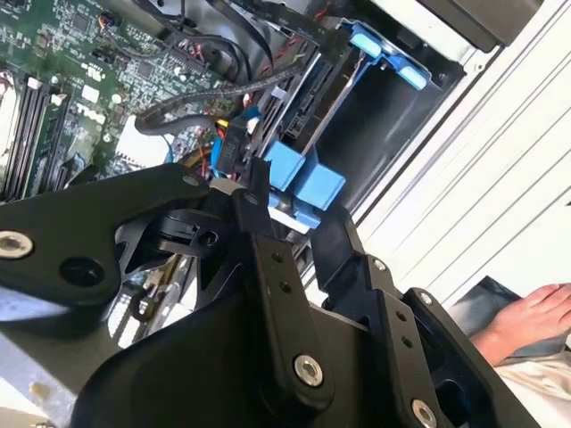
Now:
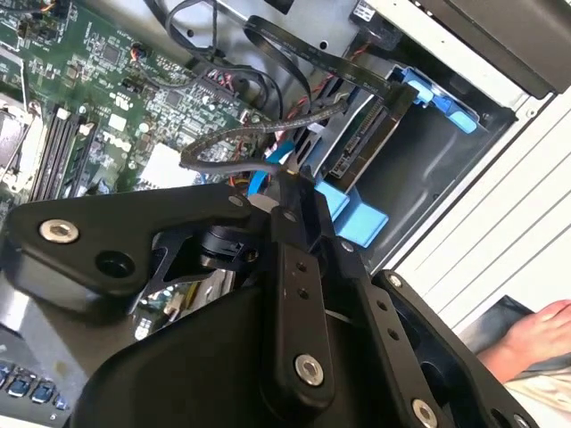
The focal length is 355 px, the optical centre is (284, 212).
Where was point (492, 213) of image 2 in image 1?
[471, 191]
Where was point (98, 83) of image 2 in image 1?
[69, 53]
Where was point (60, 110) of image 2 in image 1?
[30, 79]
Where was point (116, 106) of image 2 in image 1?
[88, 77]
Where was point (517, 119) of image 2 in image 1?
[465, 73]
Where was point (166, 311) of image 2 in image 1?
[145, 286]
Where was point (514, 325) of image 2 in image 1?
[501, 310]
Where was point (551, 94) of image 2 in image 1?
[498, 47]
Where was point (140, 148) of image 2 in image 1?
[114, 120]
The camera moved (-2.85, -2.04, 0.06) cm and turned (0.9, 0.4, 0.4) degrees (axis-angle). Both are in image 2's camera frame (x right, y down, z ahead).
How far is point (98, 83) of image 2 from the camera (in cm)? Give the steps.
Same point in image 1: (69, 53)
Lens distortion: small
Without the rotation = (69, 53) rotated by (-0.9, -0.4, -0.4) degrees = (66, 60)
Disparity in x = 66 - 98 = -32 px
Pixels from centre = 66 - 284 = -218 px
Depth = (focal length · move right - pixels from centre · move ahead) / disparity = (355 · (-2.85) - (-218) · 0.06) / (-32) = (-1011.75 - (-13.08)) / (-32) = -998.67 / (-32) = 31.2 cm
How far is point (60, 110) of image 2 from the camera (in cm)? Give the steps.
Same point in image 1: (30, 79)
Lens distortion: small
Without the rotation = (30, 79) rotated by (-0.9, -0.4, -0.4) degrees = (27, 86)
Disparity in x = 27 - 60 = -33 px
Pixels from centre = 27 - 284 = -257 px
Depth = (focal length · move right - pixels from centre · move ahead) / disparity = (355 · (-2.85) - (-257) · 0.06) / (-33) = (-1011.75 - (-15.42)) / (-33) = -996.33 / (-33) = 30.2 cm
